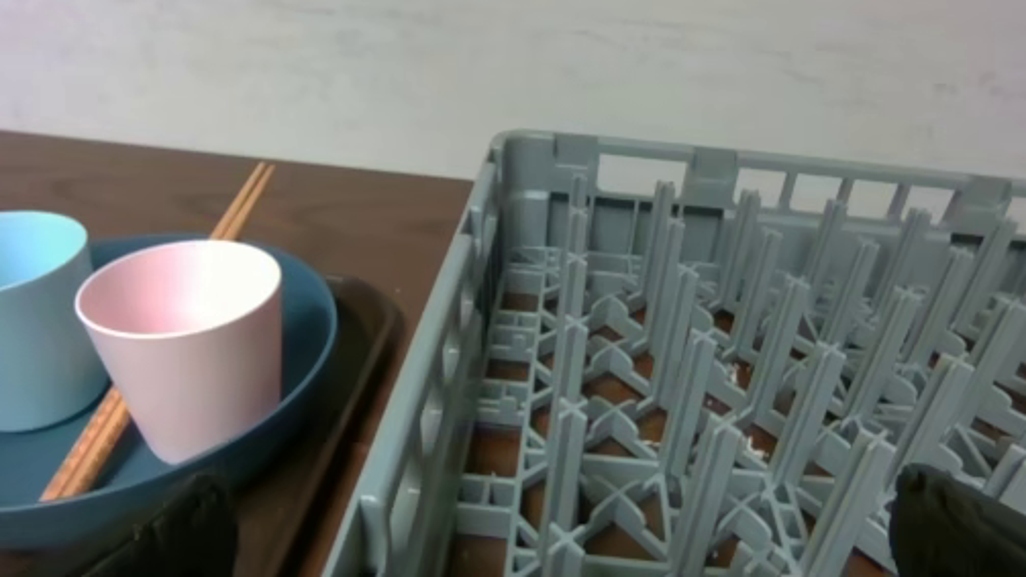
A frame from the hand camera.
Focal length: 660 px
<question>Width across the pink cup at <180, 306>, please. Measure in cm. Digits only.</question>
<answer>7.2</answer>
